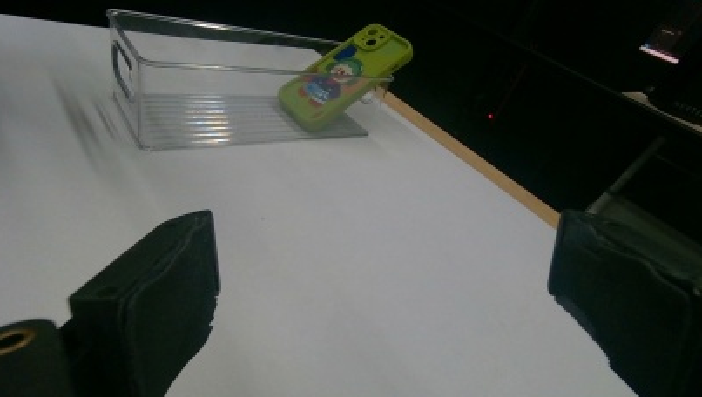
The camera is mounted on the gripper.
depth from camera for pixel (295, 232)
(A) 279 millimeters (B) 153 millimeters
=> A
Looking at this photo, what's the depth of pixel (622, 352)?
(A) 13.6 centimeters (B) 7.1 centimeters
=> B
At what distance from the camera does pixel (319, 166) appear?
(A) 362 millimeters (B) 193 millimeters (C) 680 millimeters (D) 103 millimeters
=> A
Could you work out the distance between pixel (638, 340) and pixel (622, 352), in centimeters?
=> 0.5 centimeters.
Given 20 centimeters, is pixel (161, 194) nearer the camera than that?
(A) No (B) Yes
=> A
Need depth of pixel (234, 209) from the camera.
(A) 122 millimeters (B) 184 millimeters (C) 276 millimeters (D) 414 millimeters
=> C
